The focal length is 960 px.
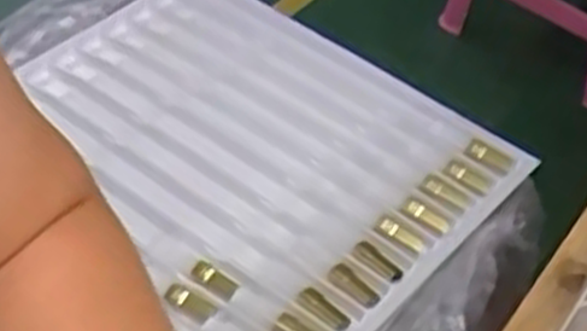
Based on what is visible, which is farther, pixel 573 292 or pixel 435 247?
pixel 435 247

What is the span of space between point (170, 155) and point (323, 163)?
127 mm

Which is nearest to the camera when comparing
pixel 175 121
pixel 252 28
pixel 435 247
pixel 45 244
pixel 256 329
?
pixel 45 244

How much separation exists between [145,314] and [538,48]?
1432 mm

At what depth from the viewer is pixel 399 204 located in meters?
0.76

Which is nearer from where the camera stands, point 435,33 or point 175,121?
point 175,121

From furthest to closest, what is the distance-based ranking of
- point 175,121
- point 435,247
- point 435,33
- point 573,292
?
point 435,33 → point 175,121 → point 435,247 → point 573,292

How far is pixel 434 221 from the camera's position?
75.6 centimetres

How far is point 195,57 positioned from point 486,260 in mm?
336

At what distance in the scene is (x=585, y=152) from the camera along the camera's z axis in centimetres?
165.1

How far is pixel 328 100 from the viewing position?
0.87 metres

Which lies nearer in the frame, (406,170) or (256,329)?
(256,329)

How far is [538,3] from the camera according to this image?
1645 mm

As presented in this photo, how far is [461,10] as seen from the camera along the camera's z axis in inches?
71.48

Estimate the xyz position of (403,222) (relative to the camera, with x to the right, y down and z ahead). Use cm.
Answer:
(8.6, 4.5, 74.9)

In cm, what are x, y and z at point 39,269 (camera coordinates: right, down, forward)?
(-9.0, 3.7, 35.0)

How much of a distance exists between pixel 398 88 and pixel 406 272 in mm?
218

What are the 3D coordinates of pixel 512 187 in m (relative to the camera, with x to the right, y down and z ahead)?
(0.182, 0.019, 0.790)

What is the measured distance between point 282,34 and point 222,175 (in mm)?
202

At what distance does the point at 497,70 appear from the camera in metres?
1.80

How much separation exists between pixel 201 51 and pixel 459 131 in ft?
0.83

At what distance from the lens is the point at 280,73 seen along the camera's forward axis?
89.1 cm

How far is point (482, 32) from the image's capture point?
1.78 metres
